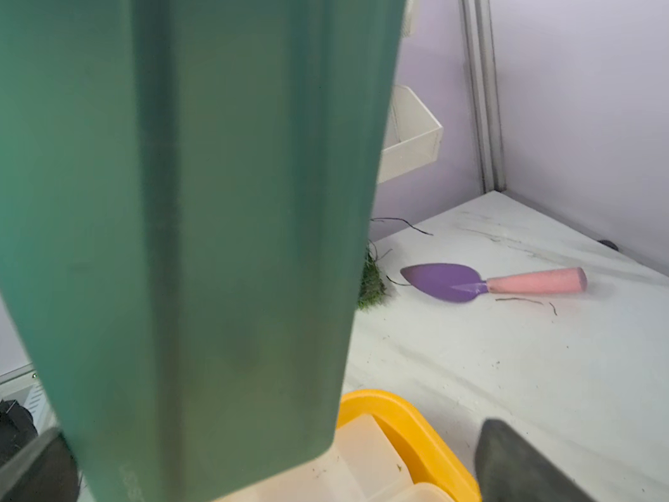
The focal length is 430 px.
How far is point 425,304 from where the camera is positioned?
597 mm

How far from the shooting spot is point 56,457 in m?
0.09

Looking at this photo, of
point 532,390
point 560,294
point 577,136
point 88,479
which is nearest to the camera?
point 88,479

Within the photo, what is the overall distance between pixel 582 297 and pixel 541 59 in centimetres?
30.9

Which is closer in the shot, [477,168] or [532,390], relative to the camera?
[532,390]

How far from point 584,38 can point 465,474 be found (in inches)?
19.41

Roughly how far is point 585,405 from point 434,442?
168 millimetres

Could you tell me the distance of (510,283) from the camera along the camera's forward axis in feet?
1.86

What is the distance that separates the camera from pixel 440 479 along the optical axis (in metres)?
0.36

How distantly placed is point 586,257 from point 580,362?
0.17m

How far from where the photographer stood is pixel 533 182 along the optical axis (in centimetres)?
74.7

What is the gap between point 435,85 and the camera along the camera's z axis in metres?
0.72

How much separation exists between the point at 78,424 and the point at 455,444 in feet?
1.34

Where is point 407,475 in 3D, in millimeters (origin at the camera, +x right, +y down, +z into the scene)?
(52, 161, 366)

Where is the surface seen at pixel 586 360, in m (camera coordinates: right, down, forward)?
(0.244, 0.097, 0.480)

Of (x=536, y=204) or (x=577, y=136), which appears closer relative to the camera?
(x=577, y=136)

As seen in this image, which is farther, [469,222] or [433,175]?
[433,175]

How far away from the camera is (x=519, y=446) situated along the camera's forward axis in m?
0.09

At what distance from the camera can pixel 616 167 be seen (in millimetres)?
591

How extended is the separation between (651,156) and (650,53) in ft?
0.36

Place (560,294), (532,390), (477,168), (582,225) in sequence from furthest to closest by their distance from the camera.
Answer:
1. (477,168)
2. (582,225)
3. (560,294)
4. (532,390)

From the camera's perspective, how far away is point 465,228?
71.4 cm

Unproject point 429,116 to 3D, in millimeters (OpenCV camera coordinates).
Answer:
(123, -170, 581)
